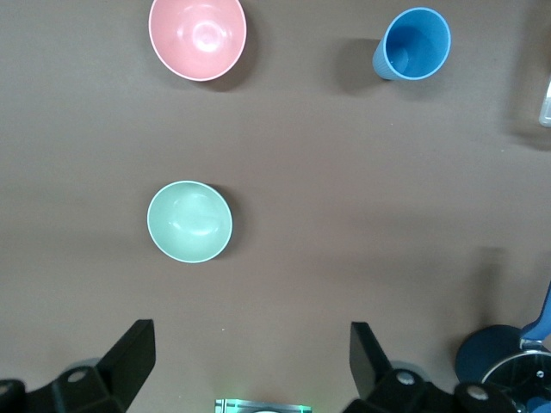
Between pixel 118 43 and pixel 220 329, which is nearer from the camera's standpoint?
pixel 118 43

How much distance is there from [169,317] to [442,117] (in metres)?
0.597

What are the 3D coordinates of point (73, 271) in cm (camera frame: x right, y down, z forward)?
(-37.7, 11.7, 61.0)

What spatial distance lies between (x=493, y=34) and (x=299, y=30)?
0.296 m

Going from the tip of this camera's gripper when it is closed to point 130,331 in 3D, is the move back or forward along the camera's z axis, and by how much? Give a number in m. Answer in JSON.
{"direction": "back", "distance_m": 0.028}

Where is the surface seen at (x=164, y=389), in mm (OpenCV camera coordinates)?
(-231, 369, 671)

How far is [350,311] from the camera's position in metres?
0.619

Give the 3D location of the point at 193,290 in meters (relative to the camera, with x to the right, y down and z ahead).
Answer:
(-0.156, 0.153, 0.615)

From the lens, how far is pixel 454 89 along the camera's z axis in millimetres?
522

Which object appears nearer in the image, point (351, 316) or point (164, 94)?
point (164, 94)

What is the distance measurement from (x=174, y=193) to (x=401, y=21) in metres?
0.414

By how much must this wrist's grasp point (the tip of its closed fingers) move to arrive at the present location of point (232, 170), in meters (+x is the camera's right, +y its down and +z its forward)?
(-0.066, -0.122, 0.396)

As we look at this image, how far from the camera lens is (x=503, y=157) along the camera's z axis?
54.6 cm

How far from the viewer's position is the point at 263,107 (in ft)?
1.749

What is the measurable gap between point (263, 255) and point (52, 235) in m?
0.381

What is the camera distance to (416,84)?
521 mm

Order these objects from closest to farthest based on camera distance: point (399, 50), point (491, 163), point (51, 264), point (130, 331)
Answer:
point (130, 331) < point (399, 50) < point (491, 163) < point (51, 264)

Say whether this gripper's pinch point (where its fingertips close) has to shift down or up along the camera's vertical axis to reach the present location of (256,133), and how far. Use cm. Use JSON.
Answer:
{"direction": "up", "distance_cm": 18.1}

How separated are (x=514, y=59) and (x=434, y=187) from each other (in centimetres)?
22.5

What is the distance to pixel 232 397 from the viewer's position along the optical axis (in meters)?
0.673

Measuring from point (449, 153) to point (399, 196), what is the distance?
0.107 metres

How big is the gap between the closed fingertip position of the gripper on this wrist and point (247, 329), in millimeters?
501

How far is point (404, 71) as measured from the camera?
510 mm

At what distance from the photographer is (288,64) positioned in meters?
0.516

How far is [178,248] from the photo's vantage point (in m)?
0.560

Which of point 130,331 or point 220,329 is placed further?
point 220,329

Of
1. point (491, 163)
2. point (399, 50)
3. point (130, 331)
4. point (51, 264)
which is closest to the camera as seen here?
point (130, 331)
